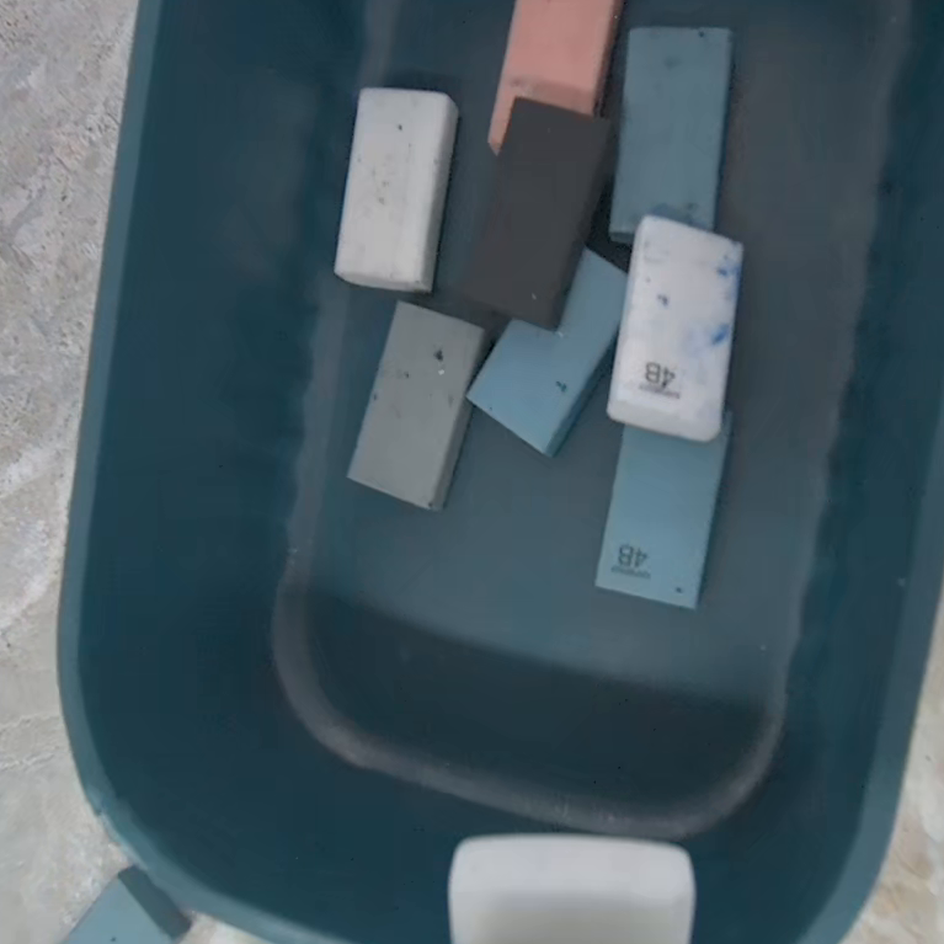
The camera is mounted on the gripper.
<question>What gripper opening do I need for the white eraser at x=404, y=133?
A) 26 mm
B) 37 mm</question>
<answer>A</answer>
<question>What's the spatial distance between the white eraser at x=404, y=133 and the teal storage box at x=355, y=677?
A) 262 mm
B) 131 mm</question>
<answer>B</answer>
<question>What's the depth of the white eraser at x=404, y=133 in this frame?
A) 127 mm
B) 208 mm</question>
<answer>B</answer>
